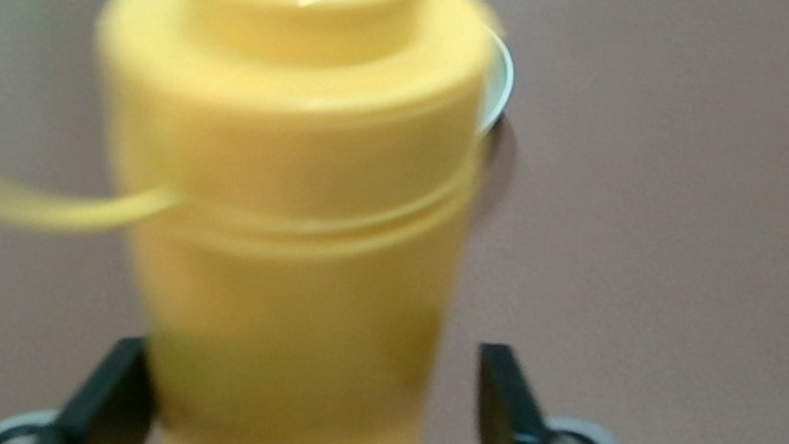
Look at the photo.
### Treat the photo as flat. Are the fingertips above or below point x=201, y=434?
Above.

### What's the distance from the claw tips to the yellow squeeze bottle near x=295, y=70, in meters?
0.098 meters.

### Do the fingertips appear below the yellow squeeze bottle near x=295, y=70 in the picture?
Yes.

